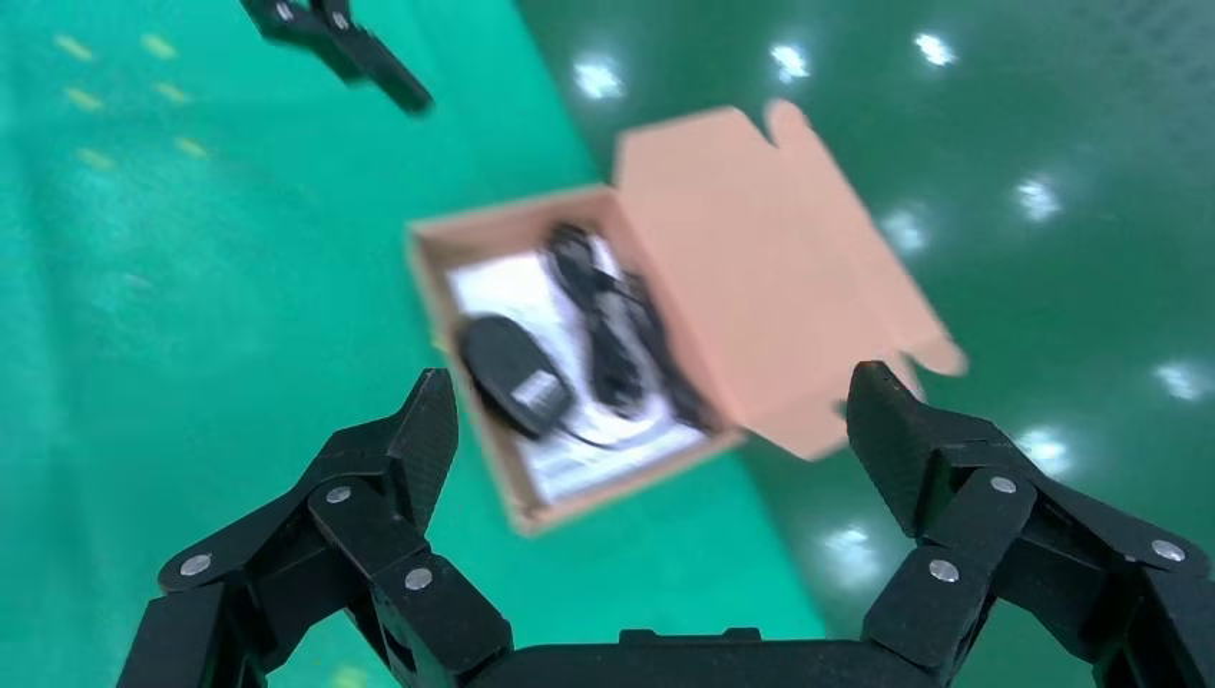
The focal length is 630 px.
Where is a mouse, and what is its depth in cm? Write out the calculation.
Position in the image: (510, 376)
Edges: (470, 317), (553, 431)
Apparent span = √((553 - 470)² + (431 - 317)²) = 141 px
Actual span ≈ 10.8 cm
Depth = focal length × actual span / apparent span = 630 × 10.8 / 141 = 48.3 cm
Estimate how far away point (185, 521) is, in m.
0.395
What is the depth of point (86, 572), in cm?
36.9
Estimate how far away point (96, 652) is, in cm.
35.5
